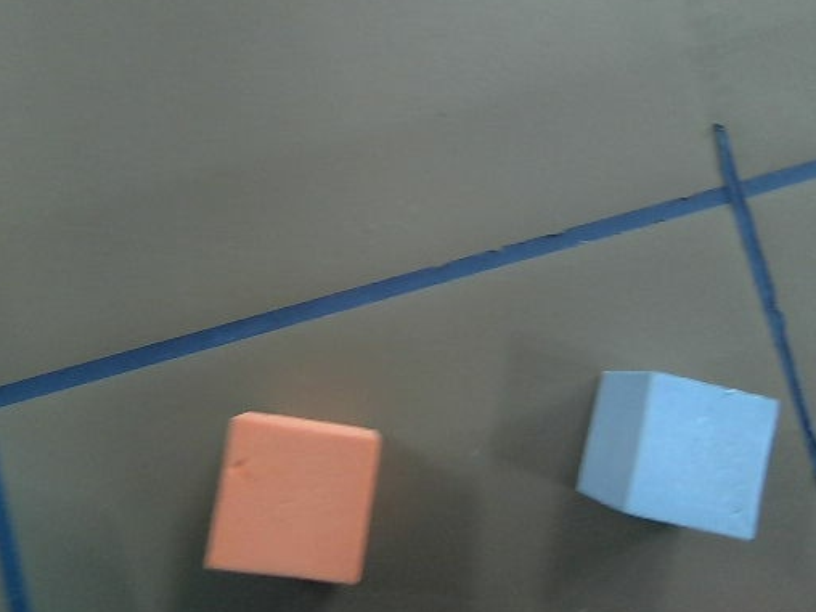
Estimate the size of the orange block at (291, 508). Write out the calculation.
True size ~ 6.4 cm
Endpoints: (282, 575), (305, 419)
Size in the image = sqrt((305 - 282)**2 + (575 - 419)**2) = 158 px
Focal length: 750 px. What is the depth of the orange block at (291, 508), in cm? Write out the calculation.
Depth = focal length * true size / size in the image = 750 * 6.4 / 158 = 30.4 cm
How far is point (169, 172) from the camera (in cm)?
37.7
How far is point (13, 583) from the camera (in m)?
0.352
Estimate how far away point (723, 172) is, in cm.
40.0
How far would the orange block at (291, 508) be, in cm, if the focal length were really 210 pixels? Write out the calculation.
Depth = focal length * true size / size in the image = 210 * 6.4 / 158 = 8.5 cm
